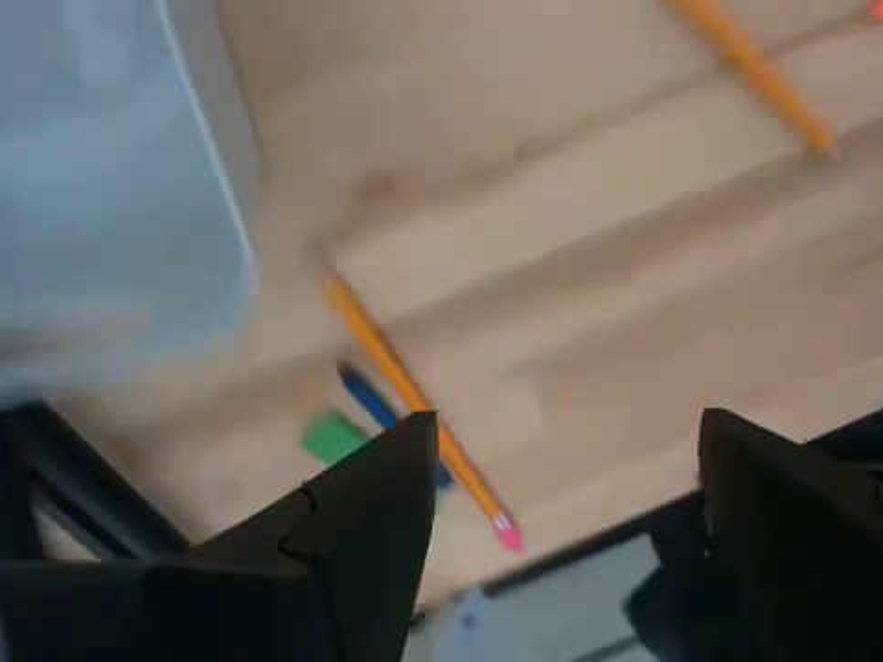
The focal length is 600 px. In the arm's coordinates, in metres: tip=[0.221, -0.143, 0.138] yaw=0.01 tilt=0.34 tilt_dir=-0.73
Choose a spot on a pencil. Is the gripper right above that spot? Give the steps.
Pencil: at (407, 390)
Going straight down, the gripper lands at: (445, 181)
Error right in the image ≈ -0.026 m
Error up in the image ≈ -0.094 m
Image right, in the arm's axes = (cos(yaw), sin(yaw)) = (cos(0.01), sin(0.01)) = (1.000, 0.010)
Image up, in the arm's axes = (-sin(yaw), cos(yaw)) = (-0.010, 1.000)
Move = error right × image right + error up × image up = -0.026 × (1.000, 0.010) + (-0.094) × (-0.010, 1.000) = (-0.025, -0.094) m
Goal = tip + move = (0.221, -0.143) + (-0.025, -0.094) = (0.196, -0.237) m
Length of the move = √((-0.025)² + (-0.094)²) = 0.097 m
Lined up (within 0.02 m)? 0.097 ≥ 0.02, so no
